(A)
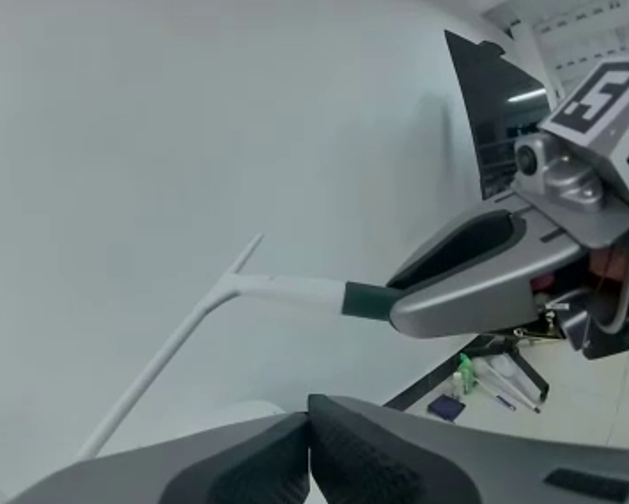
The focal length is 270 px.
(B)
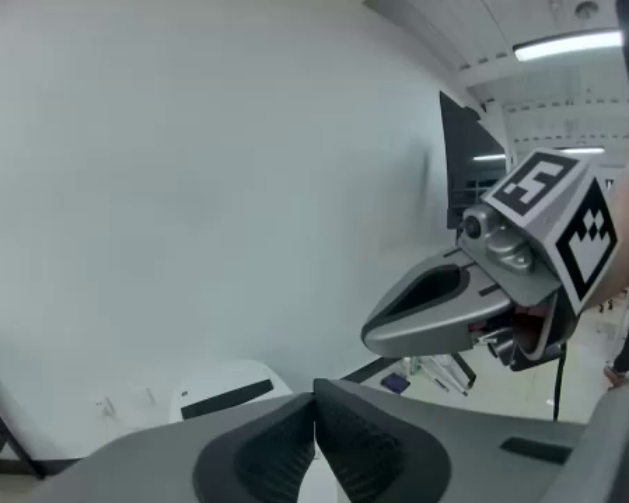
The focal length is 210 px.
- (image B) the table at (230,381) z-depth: 56.5 centimeters
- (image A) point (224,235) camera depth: 80.0 centimeters
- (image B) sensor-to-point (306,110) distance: 87.2 centimeters
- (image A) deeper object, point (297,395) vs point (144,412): point (297,395)
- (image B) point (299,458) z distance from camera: 7.5 centimeters
